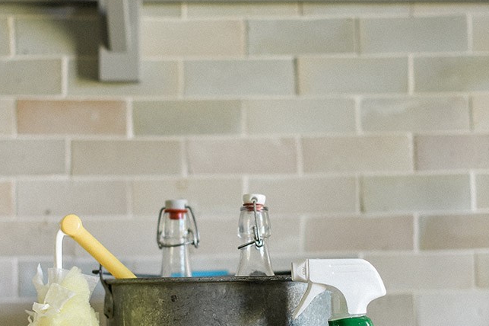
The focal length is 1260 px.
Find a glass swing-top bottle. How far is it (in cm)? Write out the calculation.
Pixel: (254, 237)
Endpoints: (254, 193), (255, 274)
Size in pixels = sqrt((255 - 254)^2 + (274 - 193)^2) = 81 px
Physical size: about 9.5 cm
Distance from the camera = focal length * physical size / size in pixels = 1260 * 9.5 / 81 = 147.8 cm
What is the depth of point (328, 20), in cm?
173.3
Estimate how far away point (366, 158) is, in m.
1.73
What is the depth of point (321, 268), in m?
1.32
